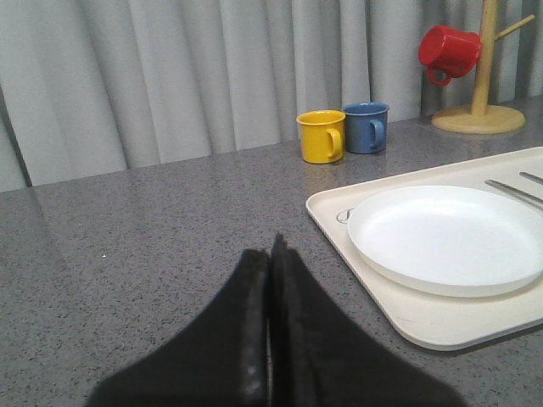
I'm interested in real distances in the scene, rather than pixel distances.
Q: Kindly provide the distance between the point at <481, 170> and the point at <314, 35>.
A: 35.1 cm
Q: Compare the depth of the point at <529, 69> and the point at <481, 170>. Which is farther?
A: the point at <529, 69>
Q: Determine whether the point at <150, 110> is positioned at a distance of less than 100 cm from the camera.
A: yep
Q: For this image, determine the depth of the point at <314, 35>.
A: 71.8 cm
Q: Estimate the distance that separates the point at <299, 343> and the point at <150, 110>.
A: 67.9 cm
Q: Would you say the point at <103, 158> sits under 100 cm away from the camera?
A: yep
